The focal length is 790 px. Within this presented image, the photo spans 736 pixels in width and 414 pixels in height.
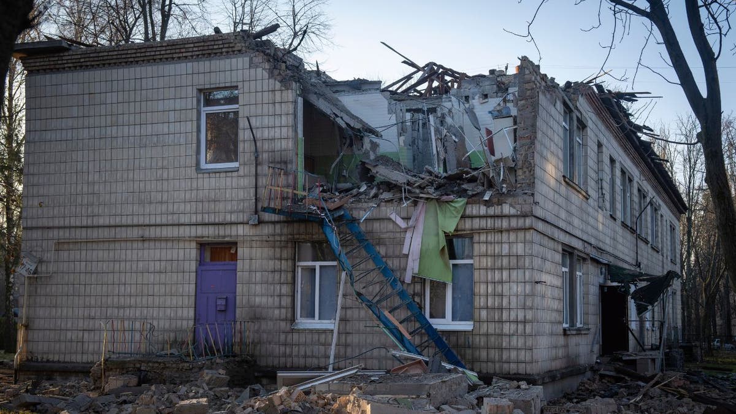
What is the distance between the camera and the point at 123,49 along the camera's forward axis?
16.2m

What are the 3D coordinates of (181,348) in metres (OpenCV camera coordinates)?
(-3.54, 2.68, 14.96)

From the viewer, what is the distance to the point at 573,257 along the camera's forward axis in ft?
57.0

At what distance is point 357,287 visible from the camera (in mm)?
14258

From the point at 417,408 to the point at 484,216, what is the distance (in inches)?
184

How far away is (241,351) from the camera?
48.1ft

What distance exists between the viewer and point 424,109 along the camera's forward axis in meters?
19.4

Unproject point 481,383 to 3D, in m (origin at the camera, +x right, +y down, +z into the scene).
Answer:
(1.81, 2.82, 12.59)

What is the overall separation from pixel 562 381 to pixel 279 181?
22.3 ft

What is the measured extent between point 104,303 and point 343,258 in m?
5.29

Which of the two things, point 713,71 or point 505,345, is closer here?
point 713,71

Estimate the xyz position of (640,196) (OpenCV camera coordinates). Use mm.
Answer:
(9538, -365, 27641)

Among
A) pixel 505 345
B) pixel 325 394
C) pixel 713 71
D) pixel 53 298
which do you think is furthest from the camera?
pixel 53 298

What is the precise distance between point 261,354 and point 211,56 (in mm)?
5902

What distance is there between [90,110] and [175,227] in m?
3.22

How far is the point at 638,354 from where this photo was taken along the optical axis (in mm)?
19312

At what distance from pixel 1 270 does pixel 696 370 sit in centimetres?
2637

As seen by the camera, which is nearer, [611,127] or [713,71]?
[713,71]

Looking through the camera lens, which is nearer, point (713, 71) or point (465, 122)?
point (713, 71)

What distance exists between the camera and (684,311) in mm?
56219

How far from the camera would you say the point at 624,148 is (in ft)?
79.3

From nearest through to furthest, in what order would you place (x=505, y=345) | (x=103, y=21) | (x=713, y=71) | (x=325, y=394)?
(x=713, y=71) → (x=325, y=394) → (x=505, y=345) → (x=103, y=21)

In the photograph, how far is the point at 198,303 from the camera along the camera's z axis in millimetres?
15258
